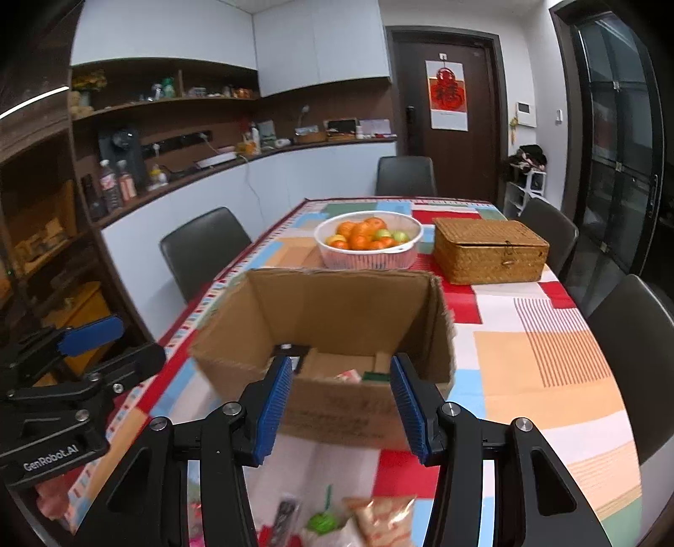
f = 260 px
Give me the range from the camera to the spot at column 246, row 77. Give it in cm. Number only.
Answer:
152.2
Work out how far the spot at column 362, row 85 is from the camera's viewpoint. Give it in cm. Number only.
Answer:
162.6
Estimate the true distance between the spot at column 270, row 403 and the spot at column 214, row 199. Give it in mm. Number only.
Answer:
1410
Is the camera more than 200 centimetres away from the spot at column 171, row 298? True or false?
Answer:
False
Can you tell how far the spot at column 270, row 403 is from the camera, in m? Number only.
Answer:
0.085
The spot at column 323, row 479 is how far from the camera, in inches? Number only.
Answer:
9.1
